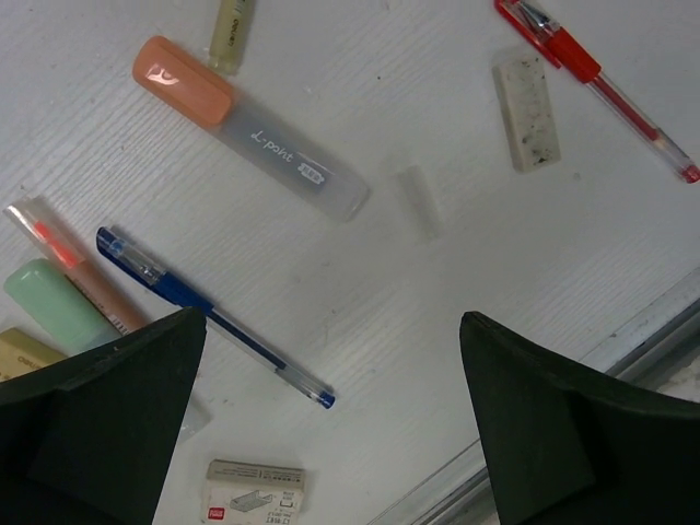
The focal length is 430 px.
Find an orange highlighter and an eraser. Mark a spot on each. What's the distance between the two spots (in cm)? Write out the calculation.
Orange highlighter: at (166, 70), depth ≈ 18.3 cm
Eraser: at (521, 79), depth ≈ 20.2 cm
Offset across the image ≈ 16.1 cm
Depth offset = 20.2 − 18.3 = 1.9 cm
Distance = √(offset across the image² + depth offset²) = √(16.1² + 1.9²) = 16.2 cm
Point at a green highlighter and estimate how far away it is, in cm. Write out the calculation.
Pixel: (37, 287)
Opposite edges: (43, 327), (79, 292)
Size in the image = √((79 − 43)² + (327 − 292)²) = 50 px
Real size ≈ 2.4 cm
Depth = focal length × real size / size in the image = 430 × 2.4 / 50 = 20.6 cm
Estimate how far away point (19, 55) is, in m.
0.19
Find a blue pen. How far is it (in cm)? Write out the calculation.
Pixel: (125, 256)
Opposite edges: (97, 235), (331, 407)
Size in the image = √((331 − 97)² + (407 − 235)²) = 290 px
Real size ≈ 14.8 cm
Depth = focal length × real size / size in the image = 430 × 14.8 / 290 = 21.9 cm
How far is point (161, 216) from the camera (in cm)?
21.0
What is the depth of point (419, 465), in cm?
25.9
